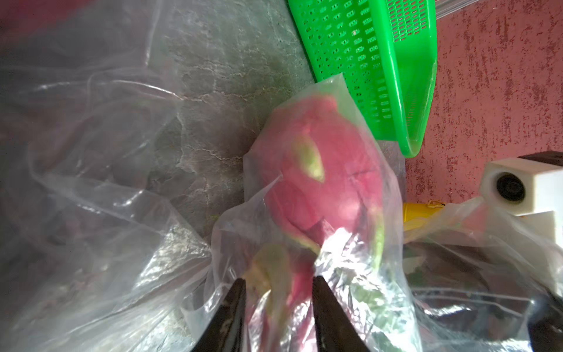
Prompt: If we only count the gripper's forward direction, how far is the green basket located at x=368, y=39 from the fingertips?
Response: Around 14.7 cm.

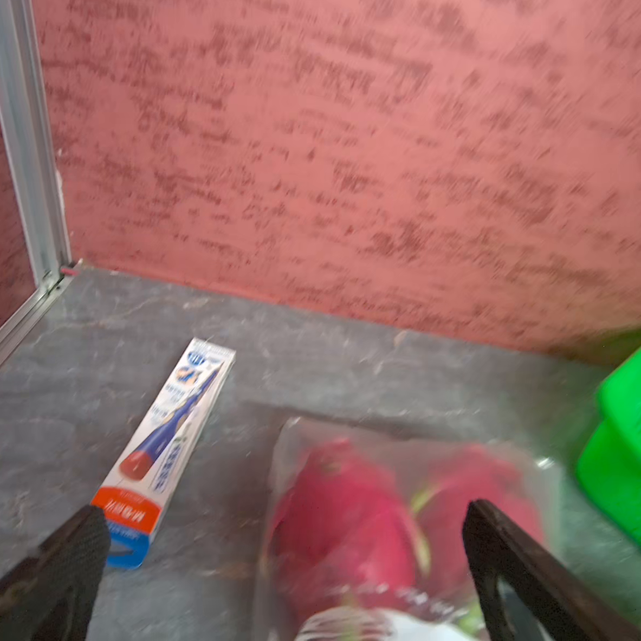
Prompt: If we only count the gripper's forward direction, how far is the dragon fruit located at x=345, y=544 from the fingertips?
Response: Around 5.9 cm.

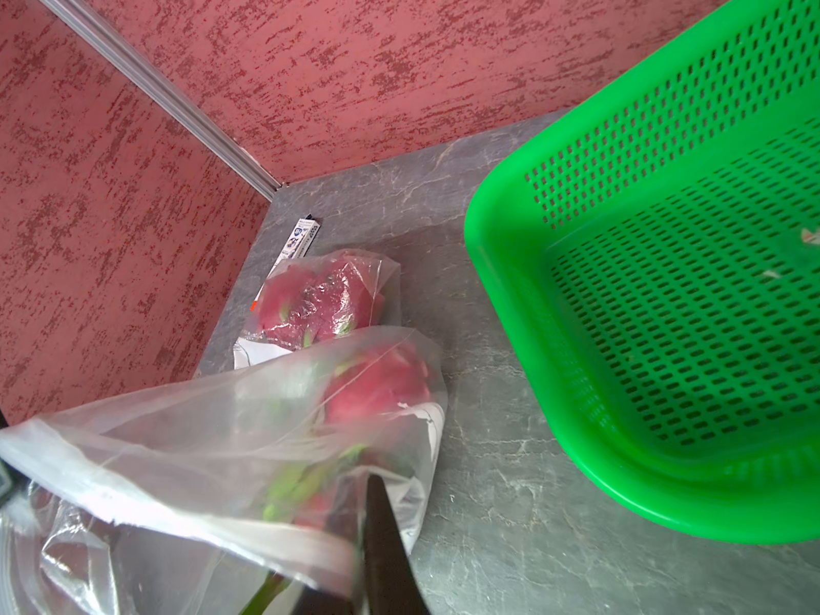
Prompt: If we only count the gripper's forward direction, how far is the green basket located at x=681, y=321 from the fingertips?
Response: Around 16.4 cm.

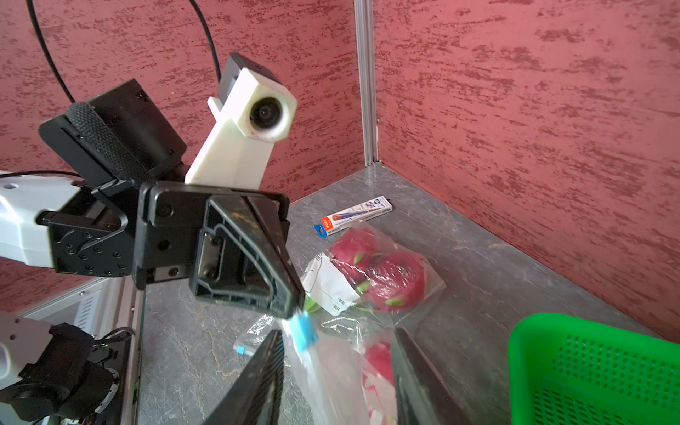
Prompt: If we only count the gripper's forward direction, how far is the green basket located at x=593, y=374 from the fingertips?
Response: Around 12.2 cm.

